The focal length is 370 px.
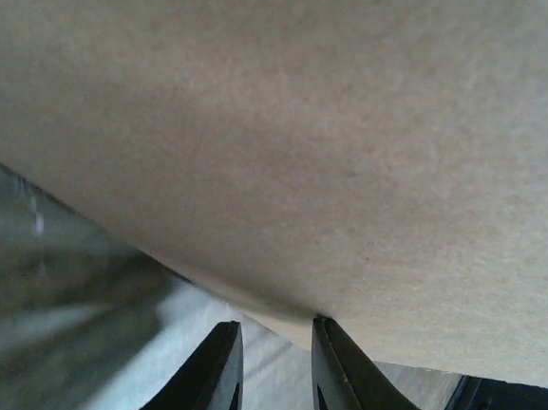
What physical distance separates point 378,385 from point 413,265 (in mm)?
21

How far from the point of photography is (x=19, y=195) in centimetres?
7.3

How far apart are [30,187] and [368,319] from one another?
80 mm

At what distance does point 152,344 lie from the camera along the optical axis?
0.098 m

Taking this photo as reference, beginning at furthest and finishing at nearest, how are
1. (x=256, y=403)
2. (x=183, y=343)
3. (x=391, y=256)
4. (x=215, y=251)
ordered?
(x=256, y=403) → (x=183, y=343) → (x=215, y=251) → (x=391, y=256)

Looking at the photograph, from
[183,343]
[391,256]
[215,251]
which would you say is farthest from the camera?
[183,343]

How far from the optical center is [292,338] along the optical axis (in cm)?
13.8

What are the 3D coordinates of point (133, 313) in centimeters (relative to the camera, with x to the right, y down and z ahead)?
(-3.5, 2.7, 9.3)

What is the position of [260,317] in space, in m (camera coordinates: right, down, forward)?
(-0.004, 0.037, 0.122)

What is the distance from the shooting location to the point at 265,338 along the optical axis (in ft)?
0.433

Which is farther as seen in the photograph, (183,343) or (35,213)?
(183,343)

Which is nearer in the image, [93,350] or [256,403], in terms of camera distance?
[93,350]

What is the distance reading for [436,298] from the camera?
70mm

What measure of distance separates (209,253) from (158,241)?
13 millimetres

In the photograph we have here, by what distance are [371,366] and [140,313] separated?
5.9 centimetres

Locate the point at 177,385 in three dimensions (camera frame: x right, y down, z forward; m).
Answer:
(-0.016, 0.030, 0.062)

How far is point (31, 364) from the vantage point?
3.03 inches

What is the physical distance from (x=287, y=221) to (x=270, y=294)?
40 millimetres

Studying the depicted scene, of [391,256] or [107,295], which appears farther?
[107,295]

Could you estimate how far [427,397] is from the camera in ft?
0.931

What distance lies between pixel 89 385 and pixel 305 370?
0.091 metres

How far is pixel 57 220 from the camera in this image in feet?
0.257

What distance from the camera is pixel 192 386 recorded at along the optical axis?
0.061 m
